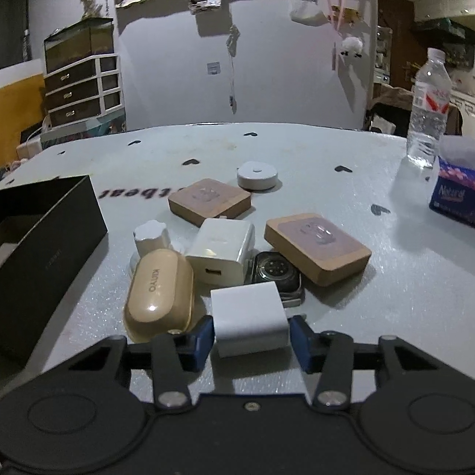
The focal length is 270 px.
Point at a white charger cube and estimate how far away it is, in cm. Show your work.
Location: (249, 319)
Edges: (245, 285), (254, 352)
Size in pixels = √((254 - 245)² + (352 - 285)²) = 68 px
True size ≈ 3.6 cm
Depth = focal length × true size / size in pixels = 270 × 3.6 / 68 = 14.3 cm
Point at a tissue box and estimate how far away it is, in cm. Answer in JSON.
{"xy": [464, 195], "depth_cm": 24.7}
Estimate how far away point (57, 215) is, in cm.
17.7
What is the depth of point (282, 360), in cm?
15.4
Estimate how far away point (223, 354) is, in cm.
13.9
